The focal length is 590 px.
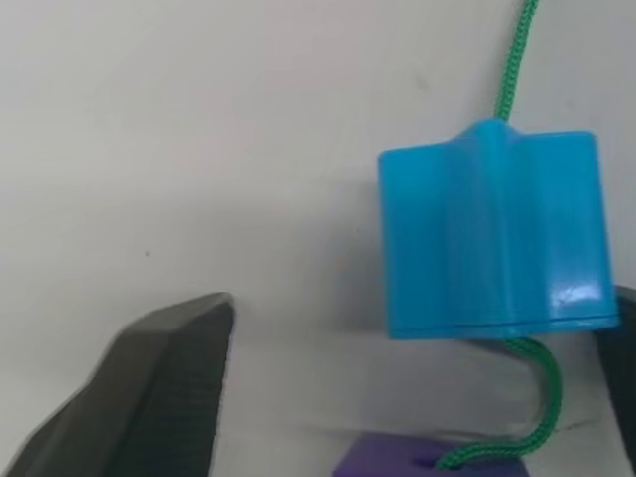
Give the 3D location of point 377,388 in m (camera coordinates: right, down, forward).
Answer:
(0.010, 0.026, 0.099)

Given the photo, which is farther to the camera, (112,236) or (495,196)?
(112,236)

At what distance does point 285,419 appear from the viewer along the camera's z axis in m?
0.10

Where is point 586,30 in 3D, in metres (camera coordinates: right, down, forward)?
(0.046, -0.036, 0.098)

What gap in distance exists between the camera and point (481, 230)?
0.240 ft

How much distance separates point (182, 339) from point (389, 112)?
54 mm

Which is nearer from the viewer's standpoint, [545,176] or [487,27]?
[545,176]

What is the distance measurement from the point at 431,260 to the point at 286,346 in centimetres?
3.5

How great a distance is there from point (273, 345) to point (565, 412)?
0.05 m

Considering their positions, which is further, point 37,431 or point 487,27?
point 487,27

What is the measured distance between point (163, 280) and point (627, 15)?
94 millimetres

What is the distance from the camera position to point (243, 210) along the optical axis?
0.356ft

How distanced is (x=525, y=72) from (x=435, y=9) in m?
0.02

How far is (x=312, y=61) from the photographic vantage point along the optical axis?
109 mm

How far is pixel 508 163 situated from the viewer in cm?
7.4

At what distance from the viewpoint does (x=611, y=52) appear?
0.319ft

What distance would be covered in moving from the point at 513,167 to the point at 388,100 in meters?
0.04

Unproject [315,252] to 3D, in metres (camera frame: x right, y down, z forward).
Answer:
(0.000, 0.003, 0.105)

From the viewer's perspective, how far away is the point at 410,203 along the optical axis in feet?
0.27

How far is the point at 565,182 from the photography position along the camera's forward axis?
0.241ft

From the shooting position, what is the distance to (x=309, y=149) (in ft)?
0.35
